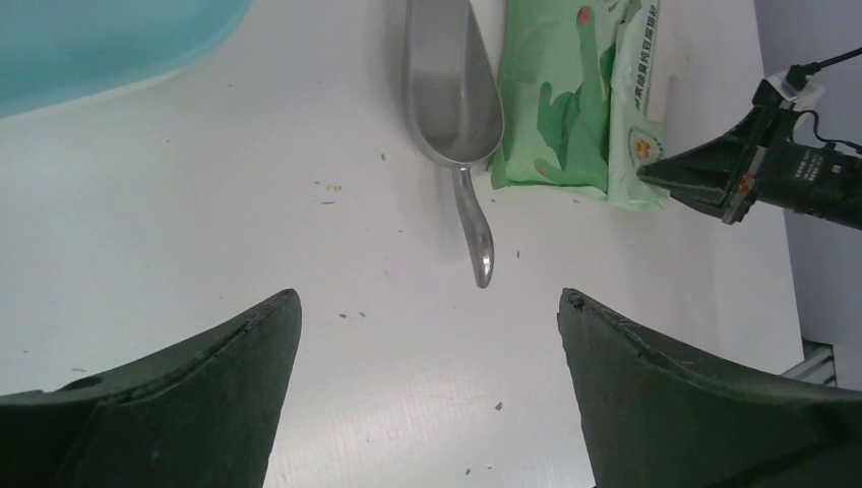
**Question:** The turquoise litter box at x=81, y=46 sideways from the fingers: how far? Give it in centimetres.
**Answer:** Close to 13.9 centimetres left.

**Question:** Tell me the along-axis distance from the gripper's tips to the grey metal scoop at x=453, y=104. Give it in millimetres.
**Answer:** That'd be 238 millimetres.

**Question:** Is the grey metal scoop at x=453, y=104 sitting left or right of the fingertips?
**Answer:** From what I can see, right.

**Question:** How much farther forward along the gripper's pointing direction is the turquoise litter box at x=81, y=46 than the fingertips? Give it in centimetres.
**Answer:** Looks like 9.1 centimetres.

